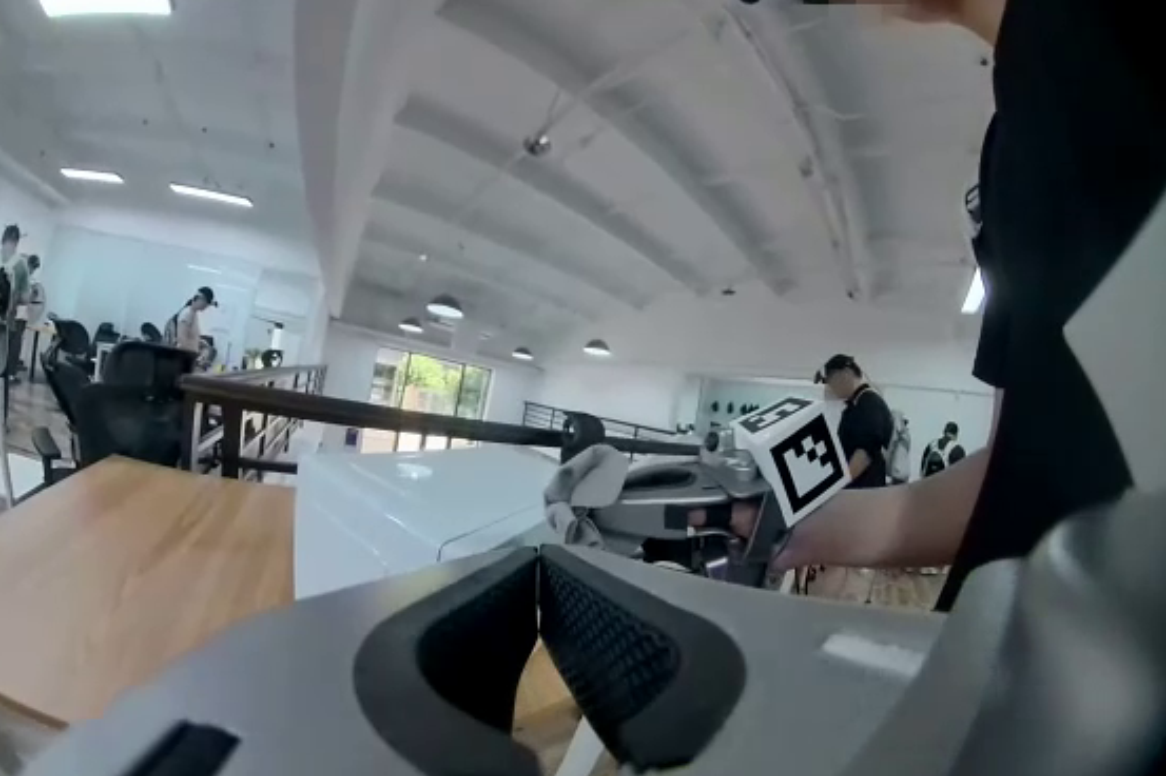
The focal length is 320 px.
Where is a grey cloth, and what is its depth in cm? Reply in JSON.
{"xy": [591, 481], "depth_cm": 22.1}
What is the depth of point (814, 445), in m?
0.177
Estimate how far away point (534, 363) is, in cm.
620.5
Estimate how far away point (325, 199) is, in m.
1.719
